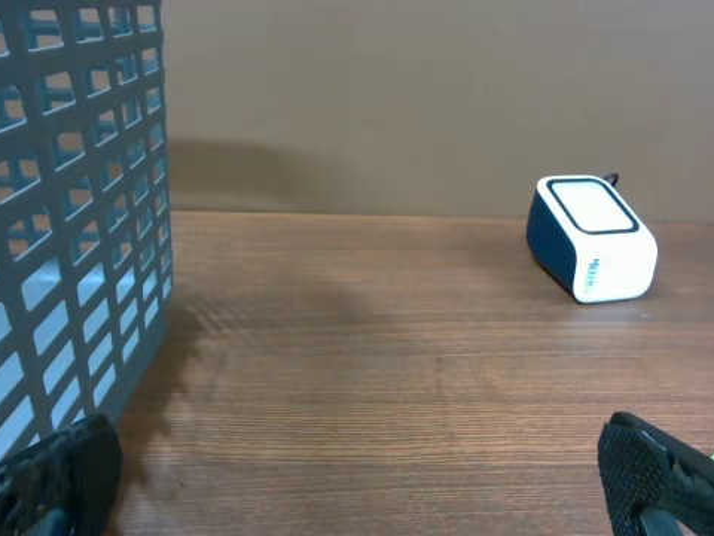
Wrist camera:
Of pixel (503,495) and pixel (264,66), the one nearer the lens is pixel (503,495).
Pixel (420,505) lies at roughly 27 centimetres from the camera.
The distance from the camera to pixel (222,387) is 35 centimetres.
In this photo, of pixel (368,101) and pixel (510,387), the more distant one is pixel (368,101).
Pixel (494,73) has a depth from the camera of 55 centimetres.
Taking depth into account, pixel (420,505) and pixel (368,101) are 44 centimetres apart.
